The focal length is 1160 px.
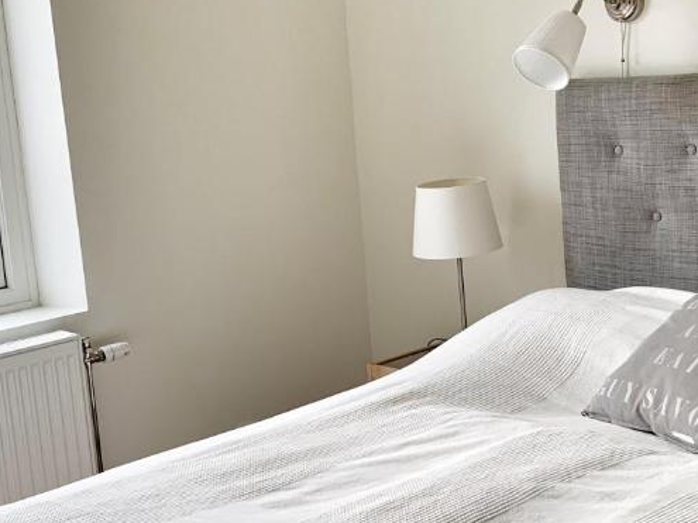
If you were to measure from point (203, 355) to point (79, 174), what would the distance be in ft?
2.16

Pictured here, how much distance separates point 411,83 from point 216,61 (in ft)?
1.93

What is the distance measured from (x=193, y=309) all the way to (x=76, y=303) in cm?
35

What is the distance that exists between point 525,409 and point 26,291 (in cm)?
148

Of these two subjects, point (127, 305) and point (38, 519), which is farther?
point (127, 305)

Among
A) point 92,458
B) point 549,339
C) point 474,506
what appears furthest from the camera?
point 92,458

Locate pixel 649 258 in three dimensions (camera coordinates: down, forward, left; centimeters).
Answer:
(-1, 286, -74)

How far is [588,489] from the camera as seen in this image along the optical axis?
1.93 meters

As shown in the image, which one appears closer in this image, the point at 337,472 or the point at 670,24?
the point at 337,472

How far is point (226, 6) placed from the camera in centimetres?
330

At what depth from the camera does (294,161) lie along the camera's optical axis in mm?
3506

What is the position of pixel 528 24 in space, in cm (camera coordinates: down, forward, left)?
(-64, 310, -48)

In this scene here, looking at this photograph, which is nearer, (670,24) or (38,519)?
(38,519)

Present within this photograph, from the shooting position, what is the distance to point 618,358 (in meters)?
2.47

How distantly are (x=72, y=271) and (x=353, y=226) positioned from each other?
3.18ft

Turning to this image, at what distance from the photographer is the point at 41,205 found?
10.3 ft

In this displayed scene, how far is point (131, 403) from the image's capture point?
3208 millimetres

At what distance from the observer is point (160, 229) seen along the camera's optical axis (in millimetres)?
3218

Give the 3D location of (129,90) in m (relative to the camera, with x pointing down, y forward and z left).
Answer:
(-0.46, 3.12, 0.60)

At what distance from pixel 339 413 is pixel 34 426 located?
0.97m

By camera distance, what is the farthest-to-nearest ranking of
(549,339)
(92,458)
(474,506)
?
(92,458) > (549,339) > (474,506)

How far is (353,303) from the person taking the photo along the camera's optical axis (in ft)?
12.2

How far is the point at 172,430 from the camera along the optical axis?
10.9 feet
